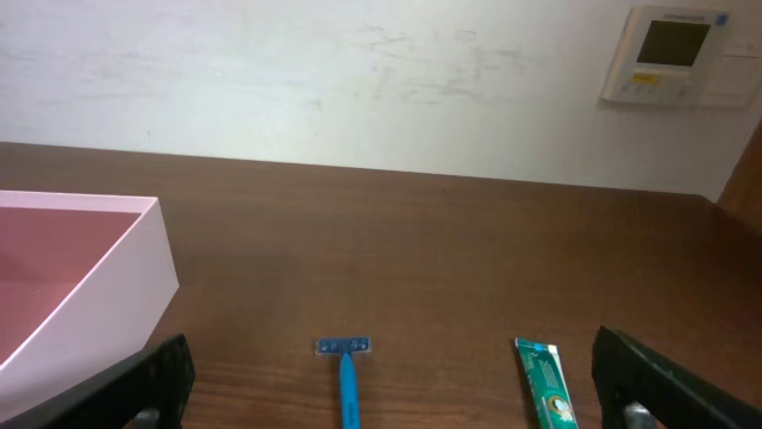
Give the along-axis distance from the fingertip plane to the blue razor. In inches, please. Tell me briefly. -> Approx. 4.9 inches.
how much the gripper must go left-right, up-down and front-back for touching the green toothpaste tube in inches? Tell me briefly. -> It's 4.8 inches to the right, 6.1 inches down and 5.2 inches forward.
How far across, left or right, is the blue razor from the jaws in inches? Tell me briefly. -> My estimate is 0.9 inches to the left.
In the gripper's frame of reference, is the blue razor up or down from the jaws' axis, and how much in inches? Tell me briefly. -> 5.6 inches down relative to the gripper axis.
